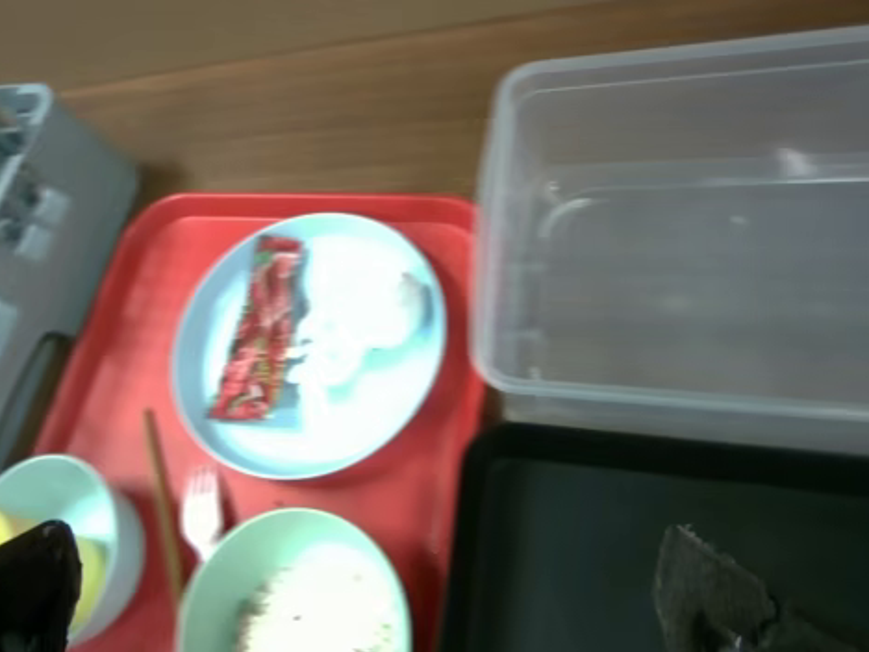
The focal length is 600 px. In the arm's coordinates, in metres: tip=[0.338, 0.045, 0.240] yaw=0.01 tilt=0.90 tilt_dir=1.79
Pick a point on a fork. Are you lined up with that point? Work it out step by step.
Fork: pixel (201, 521)
Spot straight below the gripper: (491, 597)
Gap right in the picture ≈ -0.171 m
Gap up in the picture ≈ 0.042 m
Picture right, in the arm's axes = (cos(yaw), sin(yaw)) = (cos(0.01), sin(0.01)) = (1.000, 0.010)
Picture up, in the arm's axes = (-sin(yaw), cos(yaw)) = (-0.010, 1.000)
Move = gap right × picture right + gap up × picture up = -0.171 × (1.000, 0.010) + 0.042 × (-0.010, 1.000) = (-0.171, 0.040) m
Target = tip + move = (0.338, 0.045) + (-0.171, 0.040) = (0.167, 0.085) m
Length of the move = √((-0.171)² + 0.040²) = 0.176 m
Lined up (within 0.02 m)? 0.176 ≥ 0.02, so no
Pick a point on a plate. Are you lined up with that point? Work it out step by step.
Plate: pixel (280, 447)
Spot straight below the gripper: (491, 597)
Gap right in the picture ≈ -0.123 m
Gap up in the picture ≈ 0.086 m
Picture right, in the arm's axes = (cos(yaw), sin(yaw)) = (cos(0.01), sin(0.01)) = (1.000, 0.010)
Picture up, in the arm's axes = (-sin(yaw), cos(yaw)) = (-0.010, 1.000)
Move = gap right × picture right + gap up × picture up = -0.123 × (1.000, 0.010) + 0.086 × (-0.010, 1.000) = (-0.124, 0.085) m
Target = tip + move = (0.338, 0.045) + (-0.124, 0.085) = (0.214, 0.130) m
Length of the move = √((-0.124)² + 0.085²) = 0.150 m
Lined up (within 0.02 m)? 0.150 ≥ 0.02, so no
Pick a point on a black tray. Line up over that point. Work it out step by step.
Black tray: pixel (840, 525)
Spot straight below the gripper: (491, 597)
Gap right in the picture ≈ 0.165 m
Gap up in the picture ≈ 0.029 m
Picture right, in the arm's axes = (cos(yaw), sin(yaw)) = (cos(0.01), sin(0.01)) = (1.000, 0.010)
Picture up, in the arm's axes = (-sin(yaw), cos(yaw)) = (-0.010, 1.000)
Move = gap right × picture right + gap up × picture up = 0.165 × (1.000, 0.010) + 0.029 × (-0.010, 1.000) = (0.165, 0.031) m
Target = tip + move = (0.338, 0.045) + (0.165, 0.031) = (0.503, 0.076) m
Length of the move = √(0.165² + 0.031²) = 0.168 m
Lined up before the move (within 0.02 m)? 0.168 ≥ 0.02, so no
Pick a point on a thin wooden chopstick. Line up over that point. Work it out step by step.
Thin wooden chopstick: pixel (160, 484)
Spot straight below the gripper: (491, 597)
Gap right in the picture ≈ -0.204 m
Gap up in the picture ≈ 0.067 m
Picture right, in the arm's axes = (cos(yaw), sin(yaw)) = (cos(0.01), sin(0.01)) = (1.000, 0.010)
Picture up, in the arm's axes = (-sin(yaw), cos(yaw)) = (-0.010, 1.000)
Move = gap right × picture right + gap up × picture up = -0.204 × (1.000, 0.010) + 0.067 × (-0.010, 1.000) = (-0.205, 0.065) m
Target = tip + move = (0.338, 0.045) + (-0.205, 0.065) = (0.133, 0.110) m
Length of the move = √((-0.205)² + 0.065²) = 0.215 m
Lined up before the move (within 0.02 m)? 0.215 ≥ 0.02, so no
